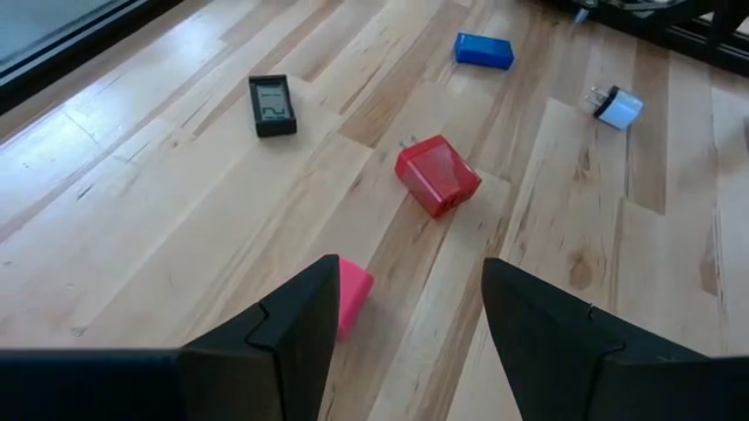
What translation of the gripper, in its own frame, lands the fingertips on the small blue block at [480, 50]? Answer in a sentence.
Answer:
The displacement from the fingertips to the small blue block at [480, 50] in the end-effector frame is 10.3 cm to the right, 8.2 cm up and 36.0 cm forward.
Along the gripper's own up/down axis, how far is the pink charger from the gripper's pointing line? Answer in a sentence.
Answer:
The TCP, moving up or down in the tool frame to center on the pink charger, needs to go 6.5 cm down.
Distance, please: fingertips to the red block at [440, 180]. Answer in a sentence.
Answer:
From the fingertips, the distance to the red block at [440, 180] comes to 20.1 cm.
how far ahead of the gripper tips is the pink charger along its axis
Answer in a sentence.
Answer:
The approach-axis offset between the TCP and the pink charger is 11.4 cm.
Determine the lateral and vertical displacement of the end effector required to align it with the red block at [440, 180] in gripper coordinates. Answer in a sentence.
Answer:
To center the red block at [440, 180] on the tool axis, the gripper moves 3.9 cm to the right and 2.3 cm down.
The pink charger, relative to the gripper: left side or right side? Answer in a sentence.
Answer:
Aligning the TCP with the pink charger requires a shift to the left.
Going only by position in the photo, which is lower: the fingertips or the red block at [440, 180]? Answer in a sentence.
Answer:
The fingertips are lower in the photo.
